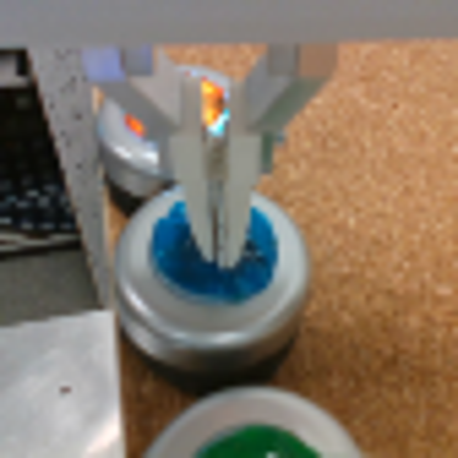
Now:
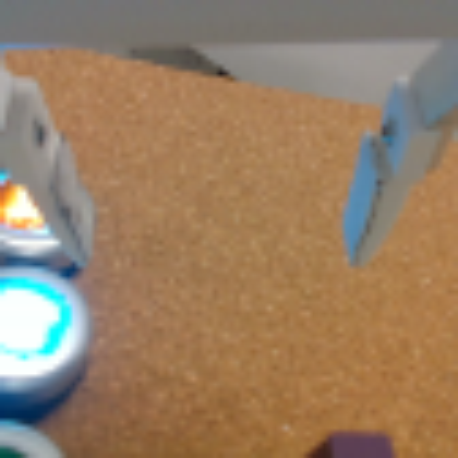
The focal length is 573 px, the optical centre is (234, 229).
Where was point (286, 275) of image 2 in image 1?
out of view
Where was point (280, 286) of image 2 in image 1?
out of view
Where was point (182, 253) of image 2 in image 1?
[367, 143]
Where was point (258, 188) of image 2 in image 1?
[433, 46]
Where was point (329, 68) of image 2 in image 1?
out of view
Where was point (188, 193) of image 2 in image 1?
[346, 73]
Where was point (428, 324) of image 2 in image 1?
out of view
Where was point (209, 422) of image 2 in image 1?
out of view
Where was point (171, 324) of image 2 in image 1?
[387, 230]
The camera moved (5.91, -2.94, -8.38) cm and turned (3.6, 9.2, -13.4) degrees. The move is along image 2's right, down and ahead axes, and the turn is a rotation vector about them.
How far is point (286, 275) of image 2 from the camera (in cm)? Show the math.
Match in image 1: out of view, so can't triangulate
Estimated depth ≈ 38.8 cm
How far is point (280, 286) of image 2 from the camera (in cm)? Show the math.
Match in image 1: out of view, so can't triangulate
Estimated depth ≈ 38.1 cm
